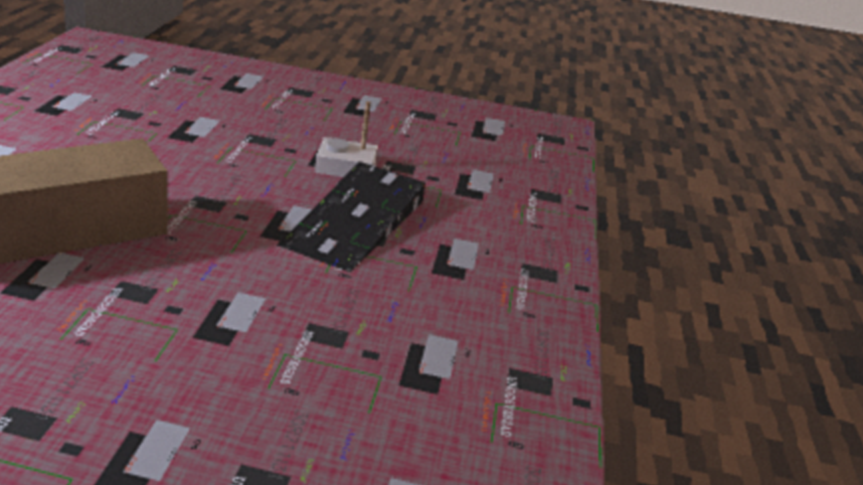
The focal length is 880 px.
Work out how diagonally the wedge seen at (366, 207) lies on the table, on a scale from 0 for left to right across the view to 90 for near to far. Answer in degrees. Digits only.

67

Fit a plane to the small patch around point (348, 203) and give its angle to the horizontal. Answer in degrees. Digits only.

8

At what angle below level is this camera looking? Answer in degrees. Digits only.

30

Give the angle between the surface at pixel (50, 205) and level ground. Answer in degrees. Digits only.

90

